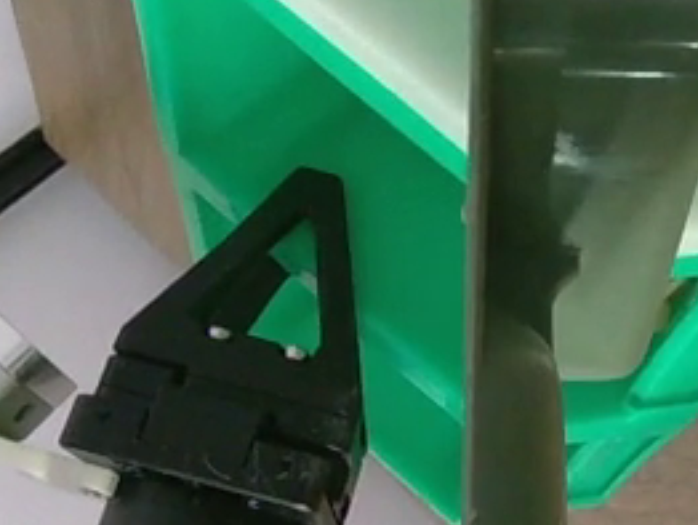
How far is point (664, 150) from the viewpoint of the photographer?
9.2 centimetres

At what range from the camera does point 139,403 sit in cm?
27.1

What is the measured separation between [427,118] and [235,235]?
118mm

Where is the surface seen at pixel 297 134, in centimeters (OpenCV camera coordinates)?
(-1.6, -4.1, 33.7)

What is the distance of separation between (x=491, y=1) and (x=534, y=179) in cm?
2.0

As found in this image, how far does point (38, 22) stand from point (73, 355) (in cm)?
28.9

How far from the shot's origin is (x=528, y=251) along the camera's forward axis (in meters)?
0.104

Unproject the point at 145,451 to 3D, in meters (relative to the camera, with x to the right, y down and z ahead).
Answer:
(-0.049, 0.046, 0.264)

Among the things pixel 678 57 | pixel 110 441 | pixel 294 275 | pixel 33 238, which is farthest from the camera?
pixel 33 238

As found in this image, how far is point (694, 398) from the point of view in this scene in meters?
0.275

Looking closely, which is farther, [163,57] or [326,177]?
[326,177]

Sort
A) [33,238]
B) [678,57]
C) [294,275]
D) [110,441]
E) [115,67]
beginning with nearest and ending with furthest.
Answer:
[678,57], [110,441], [294,275], [115,67], [33,238]

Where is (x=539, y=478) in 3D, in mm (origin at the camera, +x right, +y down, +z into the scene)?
(16, 18, 86)

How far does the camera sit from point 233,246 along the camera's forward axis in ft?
1.004

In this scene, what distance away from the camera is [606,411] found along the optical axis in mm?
269

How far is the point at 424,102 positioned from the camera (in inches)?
7.84

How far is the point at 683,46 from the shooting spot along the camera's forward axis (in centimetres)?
8.1

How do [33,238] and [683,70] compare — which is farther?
[33,238]

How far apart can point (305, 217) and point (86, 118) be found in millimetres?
417

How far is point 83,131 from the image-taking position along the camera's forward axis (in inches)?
28.45

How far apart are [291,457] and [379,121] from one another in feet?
0.409

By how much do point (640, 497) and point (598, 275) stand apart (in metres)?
0.388

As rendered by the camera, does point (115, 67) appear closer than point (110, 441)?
No
